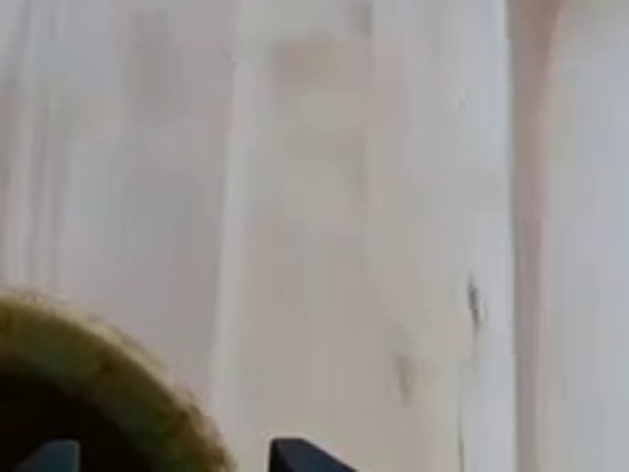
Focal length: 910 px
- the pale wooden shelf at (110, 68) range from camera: 28.2 centimetres
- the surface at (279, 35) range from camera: 30.2 centimetres
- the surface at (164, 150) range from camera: 27.7 centimetres
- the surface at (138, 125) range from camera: 27.8 centimetres
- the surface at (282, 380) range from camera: 26.3 centimetres
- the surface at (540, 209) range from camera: 30.5 centimetres
